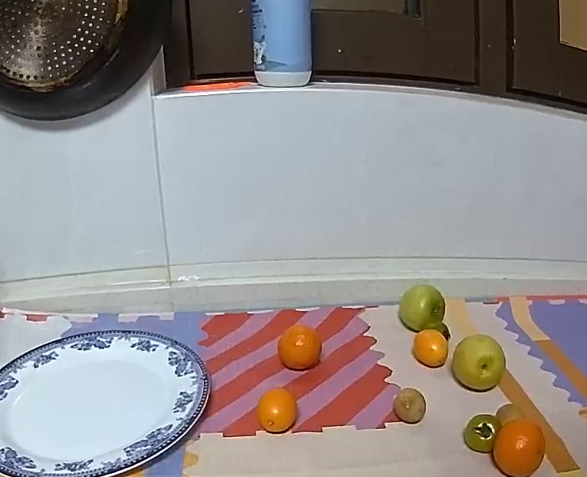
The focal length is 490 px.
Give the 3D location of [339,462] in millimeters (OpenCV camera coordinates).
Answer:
(35, 158, 324)

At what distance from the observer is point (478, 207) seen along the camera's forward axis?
54.0cm

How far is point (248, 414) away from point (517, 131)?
0.42 m

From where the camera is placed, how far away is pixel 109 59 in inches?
16.29

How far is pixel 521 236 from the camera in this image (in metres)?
0.56

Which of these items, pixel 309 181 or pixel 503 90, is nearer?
pixel 309 181

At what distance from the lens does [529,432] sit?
0.30 meters

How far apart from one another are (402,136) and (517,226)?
18.2 cm

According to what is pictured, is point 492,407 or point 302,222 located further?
point 302,222

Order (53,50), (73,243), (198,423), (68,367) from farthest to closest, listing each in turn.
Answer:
(73,243), (68,367), (53,50), (198,423)

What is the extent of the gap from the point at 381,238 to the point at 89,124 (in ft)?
1.09

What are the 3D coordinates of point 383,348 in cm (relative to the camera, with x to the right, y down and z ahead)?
(9.1, 10.7, 47.6)

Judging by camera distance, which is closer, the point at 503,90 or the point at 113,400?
the point at 113,400

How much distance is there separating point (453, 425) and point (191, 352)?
245 millimetres

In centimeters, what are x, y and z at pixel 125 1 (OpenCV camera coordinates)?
(-14.2, -22.4, 39.4)

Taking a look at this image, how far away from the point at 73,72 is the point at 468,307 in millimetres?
487

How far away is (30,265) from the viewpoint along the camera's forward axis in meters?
0.51

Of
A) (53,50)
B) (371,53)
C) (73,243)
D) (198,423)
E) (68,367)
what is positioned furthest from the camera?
(371,53)

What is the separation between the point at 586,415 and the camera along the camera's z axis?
0.37m

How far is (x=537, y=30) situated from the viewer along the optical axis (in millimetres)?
541

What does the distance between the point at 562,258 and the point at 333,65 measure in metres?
0.37

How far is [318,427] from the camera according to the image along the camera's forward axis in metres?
0.36

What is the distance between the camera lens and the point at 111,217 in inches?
19.75
